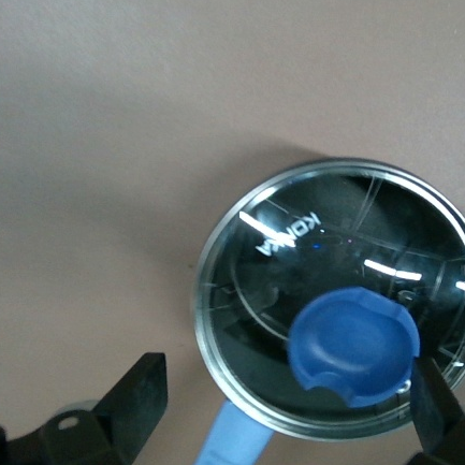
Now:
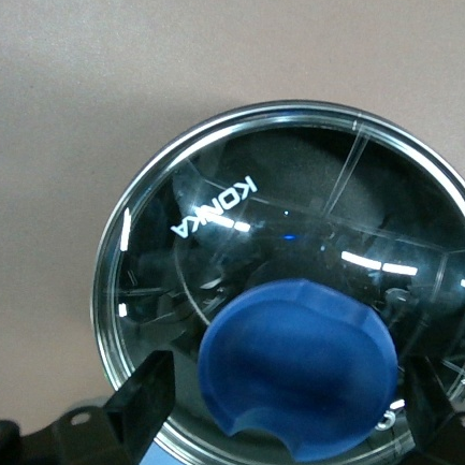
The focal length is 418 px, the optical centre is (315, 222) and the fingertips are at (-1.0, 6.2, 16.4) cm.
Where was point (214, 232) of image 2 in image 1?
[289, 252]
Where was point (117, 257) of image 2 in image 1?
[213, 267]
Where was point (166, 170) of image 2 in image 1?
[252, 206]
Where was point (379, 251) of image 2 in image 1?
[393, 261]
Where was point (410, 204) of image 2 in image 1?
[416, 224]
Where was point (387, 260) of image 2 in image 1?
[399, 268]
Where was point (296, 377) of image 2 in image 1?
[354, 352]
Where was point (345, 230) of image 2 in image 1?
[369, 245]
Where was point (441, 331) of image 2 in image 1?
[438, 323]
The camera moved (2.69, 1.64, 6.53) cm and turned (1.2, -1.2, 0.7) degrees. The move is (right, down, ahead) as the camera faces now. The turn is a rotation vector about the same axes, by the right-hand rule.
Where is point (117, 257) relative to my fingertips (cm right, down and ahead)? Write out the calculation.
In image 1: (213, 267)
Lens distortion: small
With the camera's turn undone = (213, 267) rotated by (-1.2, 1.2, -0.7) degrees = (223, 277)
Disparity in x = 223 - 117 = 106 px
Pixels from centre = 223 - 315 = -92 px
Depth = (focal length * move right - pixels from centre * move ahead) / disparity = (418 * 2.69 - (-92) * 6.53) / 106 = (1124.42 - (-600.76)) / 106 = 1725.18 / 106 = 16.3 cm
Right of the camera = (x - centre x) * depth / focal length = (117 - 315) * 16.3 / 418 = -7.7 cm
Down from the camera = (y - centre y) * depth / focal length = (257 - 222) * 16.3 / 418 = 1.4 cm
Offset = (right, down, depth) - fingertips = (-7.7, 1.4, 16.3) - (-1.0, 6.2, 16.4) = (-6.7, -4.8, -0.1) cm
Between the fingers? no
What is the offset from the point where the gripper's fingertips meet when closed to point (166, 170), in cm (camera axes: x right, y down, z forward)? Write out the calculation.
In image 1: (252, 206)
Lens distortion: small
With the camera's turn undone = (252, 206) rotated by (-1.2, 1.2, -0.7) degrees = (261, 216)
Disparity in x = 261 - 166 = 95 px
Pixels from centre = 261 - 315 = -54 px
Depth = (focal length * move right - pixels from centre * move ahead) / disparity = (418 * 2.69 - (-54) * 6.53) / 95 = (1124.42 - (-352.62)) / 95 = 1477.04 / 95 = 15.5 cm
Right of the camera = (x - centre x) * depth / focal length = (166 - 315) * 15.5 / 418 = -5.5 cm
Down from the camera = (y - centre y) * depth / focal length = (170 - 222) * 15.5 / 418 = -1.9 cm
Offset = (right, down, depth) - fingertips = (-5.5, -1.9, 15.5) - (-1.0, 6.2, 16.4) = (-4.5, -8.1, -0.9) cm
Between the fingers? no
